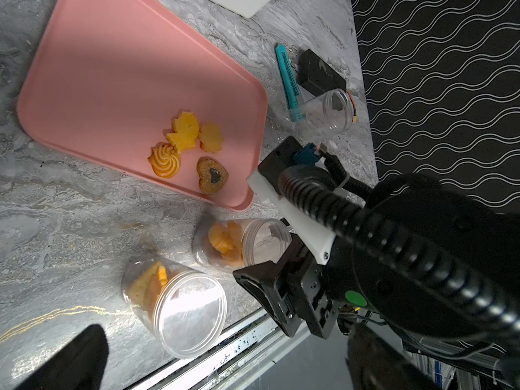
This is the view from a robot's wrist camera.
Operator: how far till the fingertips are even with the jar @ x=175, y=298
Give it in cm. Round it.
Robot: 8 cm
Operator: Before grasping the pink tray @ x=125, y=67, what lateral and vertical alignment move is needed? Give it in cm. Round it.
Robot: left 12 cm; up 8 cm
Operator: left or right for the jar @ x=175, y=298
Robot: left
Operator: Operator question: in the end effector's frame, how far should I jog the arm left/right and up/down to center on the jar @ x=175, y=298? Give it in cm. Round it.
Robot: left 4 cm; down 7 cm
